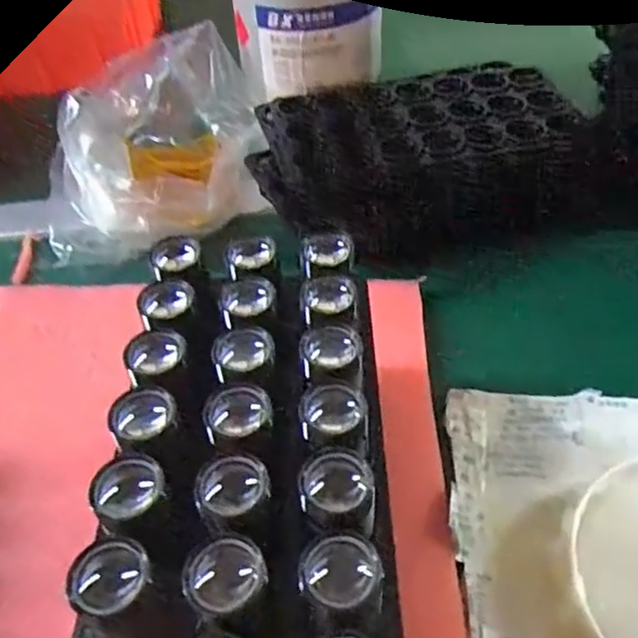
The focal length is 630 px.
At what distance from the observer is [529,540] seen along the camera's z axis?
0.964 feet

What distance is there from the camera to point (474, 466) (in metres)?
0.314

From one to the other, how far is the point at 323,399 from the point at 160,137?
15.70 inches

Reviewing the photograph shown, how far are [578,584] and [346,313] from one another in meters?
0.147

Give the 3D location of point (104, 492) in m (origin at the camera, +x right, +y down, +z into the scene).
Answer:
(-0.064, 0.052, 0.190)

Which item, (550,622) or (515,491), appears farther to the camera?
(515,491)

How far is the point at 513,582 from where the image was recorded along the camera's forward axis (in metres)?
0.278

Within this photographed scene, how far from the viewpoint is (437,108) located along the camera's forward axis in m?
0.421

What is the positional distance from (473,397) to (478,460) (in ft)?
0.134

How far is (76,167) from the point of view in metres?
0.406

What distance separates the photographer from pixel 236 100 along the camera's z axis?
1.528 feet

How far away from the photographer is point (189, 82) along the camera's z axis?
0.486 m

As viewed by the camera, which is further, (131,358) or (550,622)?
(550,622)

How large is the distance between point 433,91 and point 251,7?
13.7 centimetres

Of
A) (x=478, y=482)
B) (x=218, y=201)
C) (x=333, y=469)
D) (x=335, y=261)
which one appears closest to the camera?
(x=333, y=469)

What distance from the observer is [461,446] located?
1.056 ft

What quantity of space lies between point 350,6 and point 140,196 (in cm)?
19.2

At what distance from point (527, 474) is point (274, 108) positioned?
0.282 meters

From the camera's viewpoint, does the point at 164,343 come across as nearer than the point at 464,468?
Yes

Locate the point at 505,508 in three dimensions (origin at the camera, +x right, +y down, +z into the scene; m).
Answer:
(0.089, 0.090, 0.301)

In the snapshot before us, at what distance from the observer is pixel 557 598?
27.7 centimetres

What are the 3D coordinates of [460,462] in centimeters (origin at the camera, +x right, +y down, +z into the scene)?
(7.1, 7.2, 31.6)

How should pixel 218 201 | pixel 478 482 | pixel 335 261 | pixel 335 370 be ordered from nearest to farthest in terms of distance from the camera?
1. pixel 335 370
2. pixel 335 261
3. pixel 478 482
4. pixel 218 201
